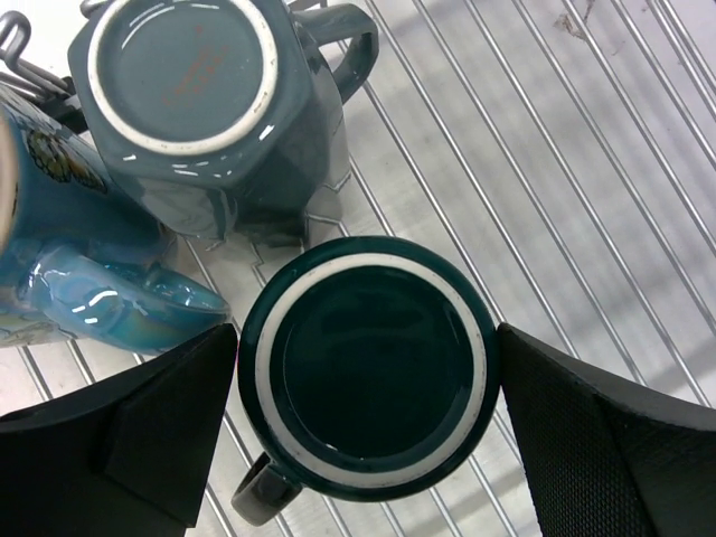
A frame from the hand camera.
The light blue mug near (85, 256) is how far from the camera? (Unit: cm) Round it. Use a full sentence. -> The camera sees the light blue mug near (85, 256) at a depth of 13 centimetres.
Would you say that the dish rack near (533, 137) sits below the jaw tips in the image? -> No.
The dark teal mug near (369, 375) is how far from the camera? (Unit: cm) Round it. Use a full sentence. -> The camera sees the dark teal mug near (369, 375) at a depth of 13 centimetres.
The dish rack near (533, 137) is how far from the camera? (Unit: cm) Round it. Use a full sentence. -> The camera sees the dish rack near (533, 137) at a depth of 27 centimetres.
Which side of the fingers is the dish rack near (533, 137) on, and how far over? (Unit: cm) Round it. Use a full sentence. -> The left/right gap between the gripper fingers and the dish rack near (533, 137) measures 11 centimetres to the right.
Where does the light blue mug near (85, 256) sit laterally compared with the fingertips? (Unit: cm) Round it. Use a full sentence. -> Relative to the jaws, the side-to-side position of the light blue mug near (85, 256) is 8 centimetres to the left.
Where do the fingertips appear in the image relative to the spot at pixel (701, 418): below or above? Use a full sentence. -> The fingertips appear above the spot at pixel (701, 418) in the image.
